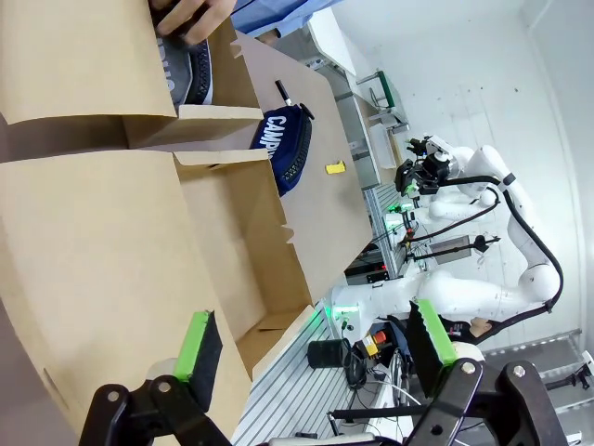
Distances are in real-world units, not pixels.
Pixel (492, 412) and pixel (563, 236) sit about 354.0 centimeters from each other.
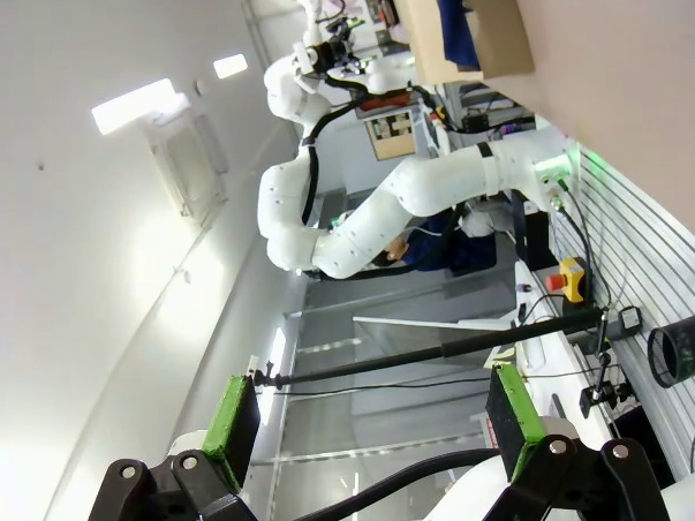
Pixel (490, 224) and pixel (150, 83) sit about 265.5 centimeters from each other.
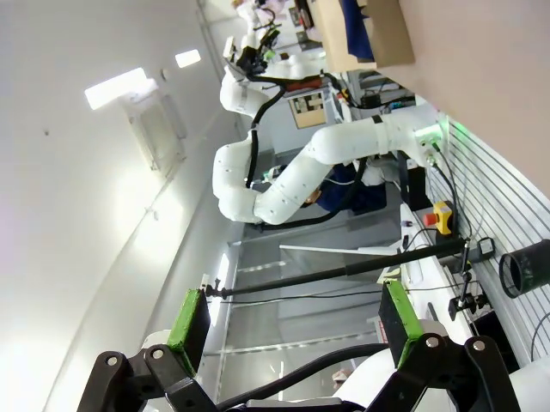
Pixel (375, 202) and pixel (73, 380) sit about 302.8 centimeters from each other.
